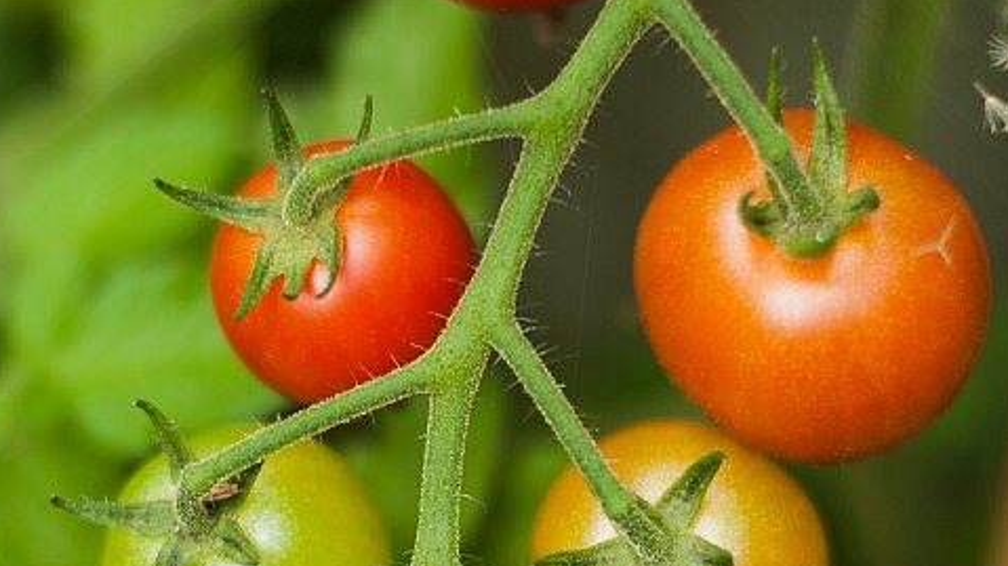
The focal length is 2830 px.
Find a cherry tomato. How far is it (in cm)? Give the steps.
Position in the image: (821, 310)
Edges: (636, 268), (979, 333)
Size in the image = sqrt((979 - 636)^2 + (333 - 268)^2) = 349 px
Physical size ≈ 2.8 cm
Distance = focal length * physical size / size in the image = 2830 * 2.8 / 349 = 22.7 cm
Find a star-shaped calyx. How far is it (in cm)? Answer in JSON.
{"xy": [173, 518], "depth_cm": 22.8}
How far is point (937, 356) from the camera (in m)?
0.23
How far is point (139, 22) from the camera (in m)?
0.35
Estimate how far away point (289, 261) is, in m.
0.23
